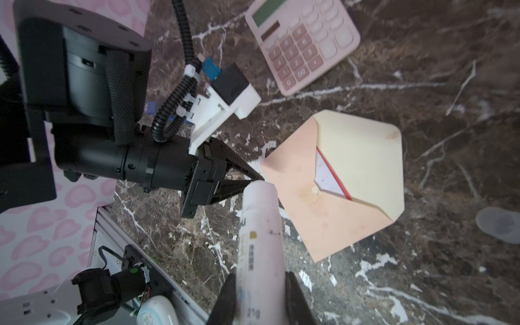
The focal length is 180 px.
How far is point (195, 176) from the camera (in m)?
0.170
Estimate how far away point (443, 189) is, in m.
0.197
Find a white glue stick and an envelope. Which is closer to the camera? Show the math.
White glue stick: at (260, 267), depth ~ 8.3 cm
Envelope: at (358, 143), depth ~ 23.9 cm
Comparison: 8.3 < 23.9
Answer: white glue stick
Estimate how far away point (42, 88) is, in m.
0.112
